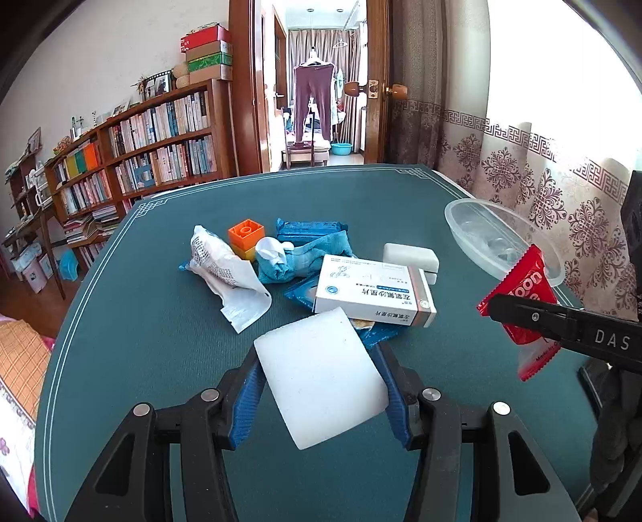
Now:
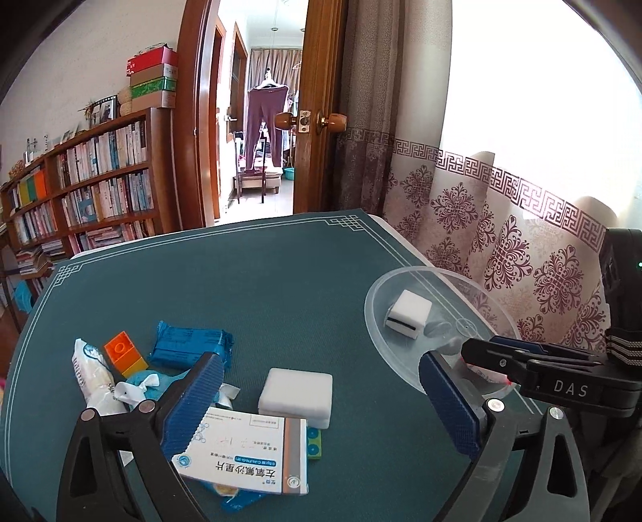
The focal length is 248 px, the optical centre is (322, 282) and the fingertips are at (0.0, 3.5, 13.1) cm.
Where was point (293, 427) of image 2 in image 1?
[415, 271]
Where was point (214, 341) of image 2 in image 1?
[333, 228]
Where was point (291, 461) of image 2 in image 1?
[419, 291]
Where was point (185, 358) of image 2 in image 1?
[310, 238]
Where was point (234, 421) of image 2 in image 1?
[370, 265]
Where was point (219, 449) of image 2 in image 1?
[362, 281]
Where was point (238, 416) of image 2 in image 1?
[372, 263]
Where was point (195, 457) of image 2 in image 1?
[342, 287]
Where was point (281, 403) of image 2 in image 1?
[402, 257]
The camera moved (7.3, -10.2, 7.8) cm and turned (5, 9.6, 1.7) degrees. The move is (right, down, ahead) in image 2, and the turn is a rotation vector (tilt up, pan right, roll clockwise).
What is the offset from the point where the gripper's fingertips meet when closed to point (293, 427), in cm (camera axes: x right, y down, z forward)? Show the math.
In image 1: (415, 271)
Lens distortion: too large to triangulate
Depth: about 16.4 cm
Right of the camera: about -2.2 cm
Down from the camera: about 11.0 cm
Offset = (right, down, depth) - fingertips = (-2.2, 11.0, 16.4) - (0.0, 3.5, 13.1) = (-2.2, 7.5, 3.3) cm
Would closing now pinch that exact spot? no
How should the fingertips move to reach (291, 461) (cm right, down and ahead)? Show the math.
In image 1: (419, 291)
Lens distortion: too large to triangulate
Depth: about 14.0 cm
Right of the camera: about -2.2 cm
Down from the camera: about 12.6 cm
Offset = (right, down, depth) - fingertips = (-2.2, 12.6, 14.0) - (0.0, 3.5, 13.1) = (-2.2, 9.1, 0.9) cm
Would closing now pinch that exact spot? no
